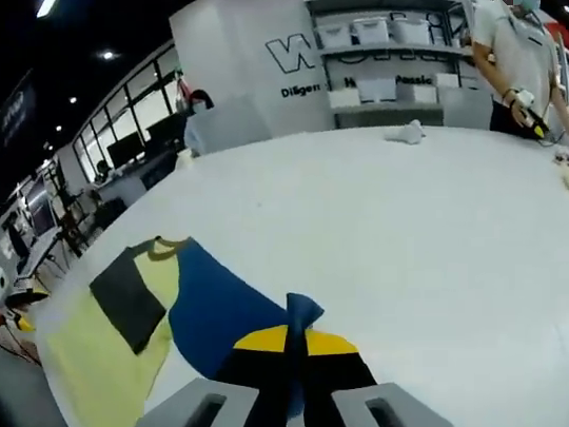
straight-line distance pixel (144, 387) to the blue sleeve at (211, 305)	156 mm
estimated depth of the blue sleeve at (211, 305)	273 mm
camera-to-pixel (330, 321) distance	219 mm
